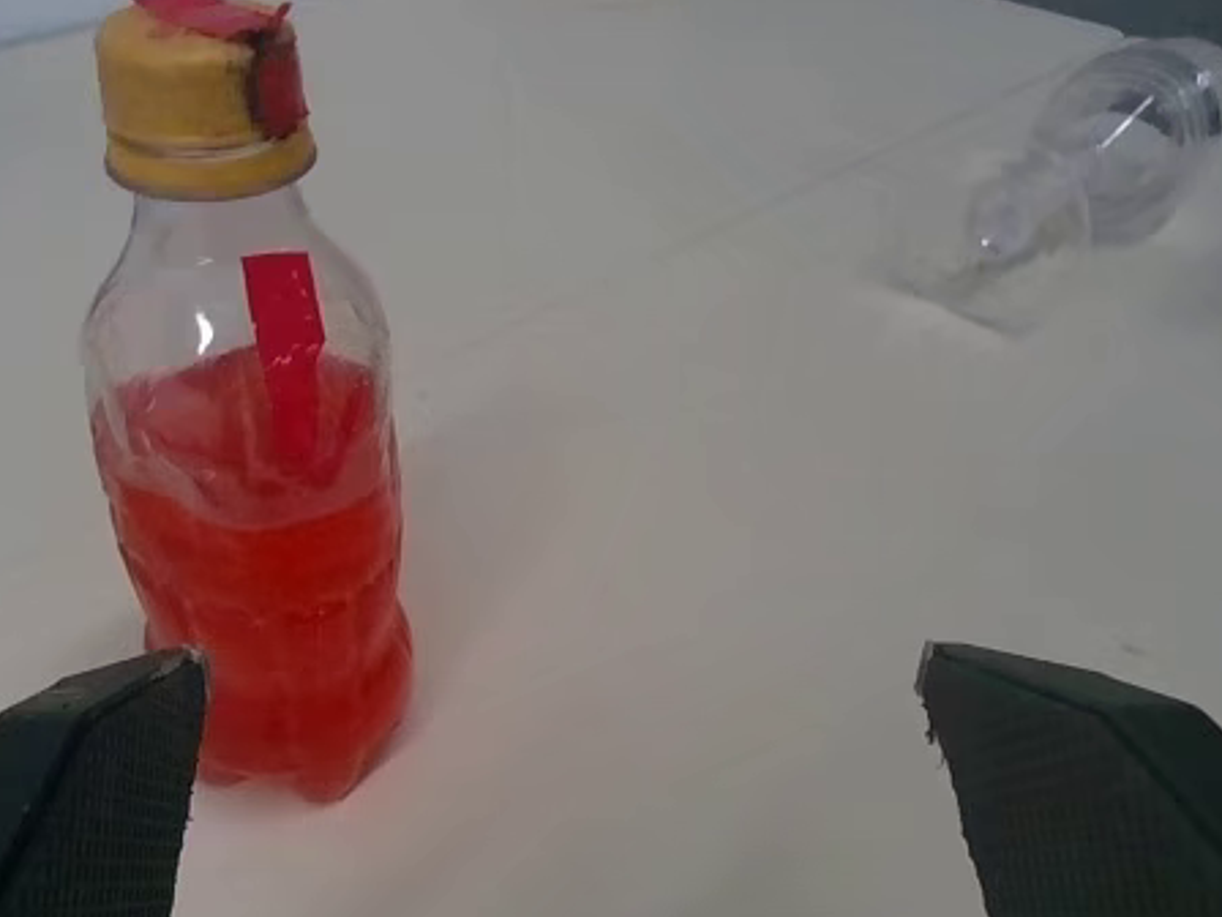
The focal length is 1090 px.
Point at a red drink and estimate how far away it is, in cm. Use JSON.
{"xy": [255, 544], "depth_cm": 19.6}
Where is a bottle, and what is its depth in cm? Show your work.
Location: (233, 331)
Edge pixels: (90, 404), (389, 381)
Size in pixels = sqrt((389 - 90)**2 + (404 - 381)**2) = 300 px
Real size ~ 5.3 cm
Depth = focal length * real size / size in pixels = 1090 * 5.3 / 300 = 19.3 cm
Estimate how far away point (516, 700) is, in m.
0.29
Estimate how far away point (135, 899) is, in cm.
8.2
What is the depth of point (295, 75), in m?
0.15
